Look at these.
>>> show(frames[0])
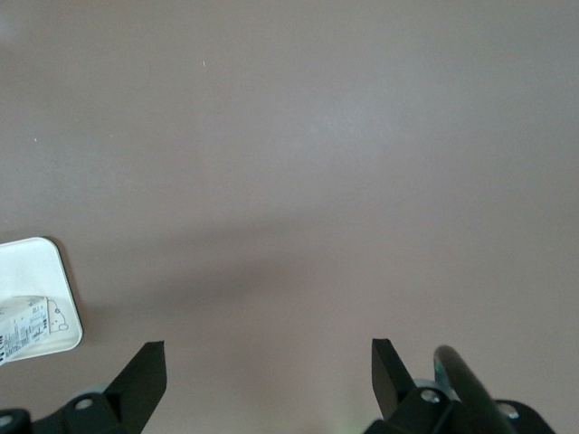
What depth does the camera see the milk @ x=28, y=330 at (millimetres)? That's 598 millimetres.
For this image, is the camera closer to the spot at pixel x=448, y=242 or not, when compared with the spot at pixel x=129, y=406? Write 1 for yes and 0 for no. 0
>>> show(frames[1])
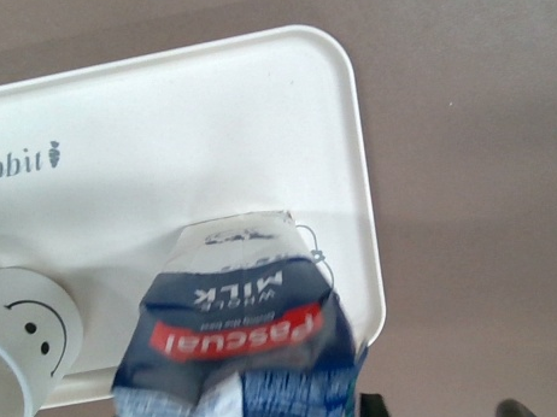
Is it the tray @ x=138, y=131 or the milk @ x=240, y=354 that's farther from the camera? The tray is further.
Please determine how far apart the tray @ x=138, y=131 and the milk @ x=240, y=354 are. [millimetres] roughly 212 millimetres
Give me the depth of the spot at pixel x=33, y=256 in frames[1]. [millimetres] It's roughly 313 millimetres from the lens.
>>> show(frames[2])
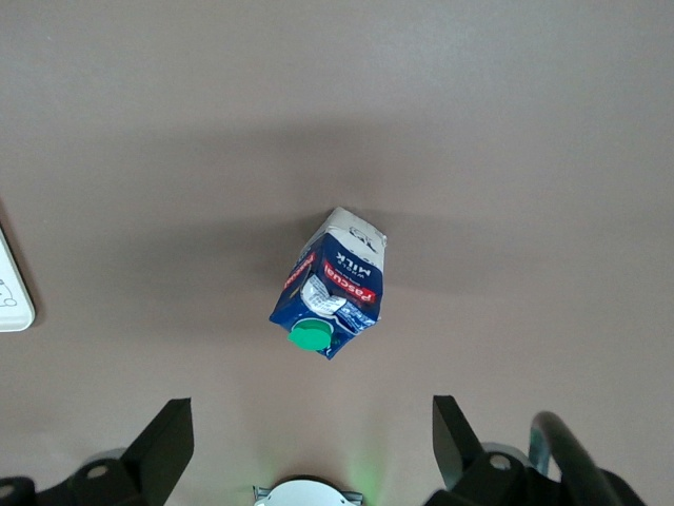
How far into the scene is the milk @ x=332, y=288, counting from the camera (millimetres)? The depth is 326 millimetres.
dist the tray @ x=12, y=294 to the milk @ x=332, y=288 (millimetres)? Approximately 529 millimetres.
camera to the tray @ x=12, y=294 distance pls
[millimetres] 579 millimetres, roughly.
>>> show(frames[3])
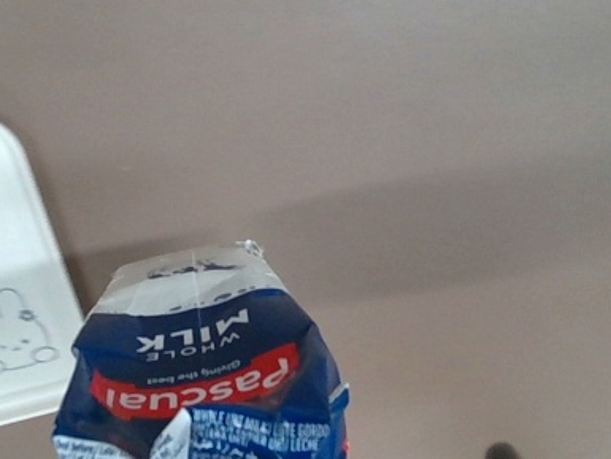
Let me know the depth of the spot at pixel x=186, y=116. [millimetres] Depth: 408 millimetres.
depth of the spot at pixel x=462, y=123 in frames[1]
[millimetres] It's about 301 millimetres away.
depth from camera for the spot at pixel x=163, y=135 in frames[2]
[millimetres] 480 millimetres.
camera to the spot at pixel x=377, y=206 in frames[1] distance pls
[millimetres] I'd say 313 millimetres.
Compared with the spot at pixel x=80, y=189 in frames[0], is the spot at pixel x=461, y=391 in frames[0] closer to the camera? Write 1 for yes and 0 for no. 1
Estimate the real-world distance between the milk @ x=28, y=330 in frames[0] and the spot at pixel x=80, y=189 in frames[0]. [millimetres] Somewhere around 258 millimetres.
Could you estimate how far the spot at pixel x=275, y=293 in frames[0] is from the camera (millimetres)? Roughly 646 millimetres.
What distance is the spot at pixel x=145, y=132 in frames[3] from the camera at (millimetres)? Roughly 406 millimetres from the viewpoint.
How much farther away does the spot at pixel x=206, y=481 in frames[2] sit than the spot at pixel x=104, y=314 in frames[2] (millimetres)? It's 119 millimetres deeper.
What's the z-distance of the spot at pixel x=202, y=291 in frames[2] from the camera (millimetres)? 558 millimetres.
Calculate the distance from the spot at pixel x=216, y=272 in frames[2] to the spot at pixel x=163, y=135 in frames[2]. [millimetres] Somewhere around 182 millimetres.
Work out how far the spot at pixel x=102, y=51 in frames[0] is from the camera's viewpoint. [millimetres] Approximately 587 millimetres.
